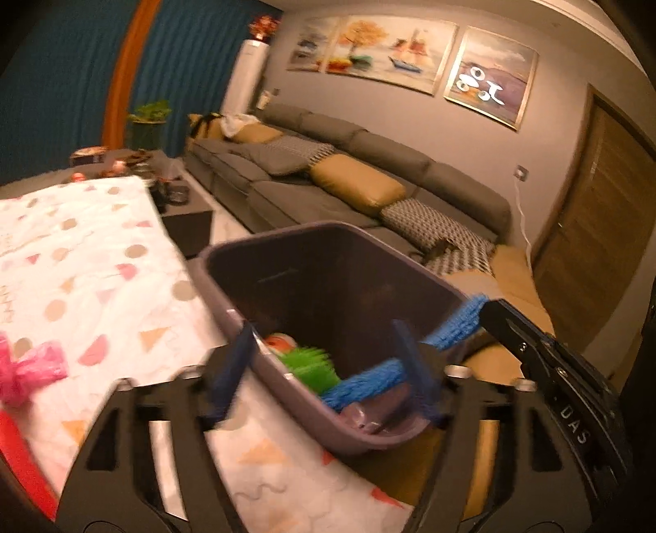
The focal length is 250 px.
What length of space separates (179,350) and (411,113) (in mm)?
2087

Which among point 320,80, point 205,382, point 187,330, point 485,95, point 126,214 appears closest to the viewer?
point 205,382

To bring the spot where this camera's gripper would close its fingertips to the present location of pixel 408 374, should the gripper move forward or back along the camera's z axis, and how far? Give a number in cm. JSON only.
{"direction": "back", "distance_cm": 4.5}

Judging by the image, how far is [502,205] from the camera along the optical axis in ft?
4.153

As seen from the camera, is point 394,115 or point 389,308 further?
point 394,115

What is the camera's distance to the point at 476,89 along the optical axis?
4.088 feet

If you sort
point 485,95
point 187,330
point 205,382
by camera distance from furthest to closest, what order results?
point 485,95 > point 187,330 > point 205,382

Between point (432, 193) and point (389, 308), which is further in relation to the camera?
point (432, 193)

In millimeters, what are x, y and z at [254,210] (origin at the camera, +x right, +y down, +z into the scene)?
(-433, -310, 1466)

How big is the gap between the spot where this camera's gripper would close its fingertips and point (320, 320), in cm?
27.4

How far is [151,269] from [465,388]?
11.71 inches

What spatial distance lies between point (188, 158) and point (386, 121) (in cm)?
193.9

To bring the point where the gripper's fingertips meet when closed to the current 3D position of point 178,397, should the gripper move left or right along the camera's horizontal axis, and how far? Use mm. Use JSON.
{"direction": "left", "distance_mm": 45}

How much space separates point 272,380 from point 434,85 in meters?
2.127

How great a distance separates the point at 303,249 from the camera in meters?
0.321

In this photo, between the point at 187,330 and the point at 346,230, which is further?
the point at 346,230

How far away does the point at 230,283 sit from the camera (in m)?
0.253

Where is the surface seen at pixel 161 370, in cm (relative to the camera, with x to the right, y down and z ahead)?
(-12.9, 8.5, 15.2)

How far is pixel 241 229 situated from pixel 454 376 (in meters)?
1.694

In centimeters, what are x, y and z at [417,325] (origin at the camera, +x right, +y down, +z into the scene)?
(12.1, 8.3, 30.3)

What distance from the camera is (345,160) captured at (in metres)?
1.677

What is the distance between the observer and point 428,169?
4.921ft

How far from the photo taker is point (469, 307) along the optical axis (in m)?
0.137

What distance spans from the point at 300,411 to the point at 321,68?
2846 millimetres

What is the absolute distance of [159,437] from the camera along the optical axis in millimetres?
108

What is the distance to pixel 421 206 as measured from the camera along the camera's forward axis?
4.501ft

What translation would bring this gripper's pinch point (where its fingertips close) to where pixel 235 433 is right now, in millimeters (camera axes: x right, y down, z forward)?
(-63, 86, 6)
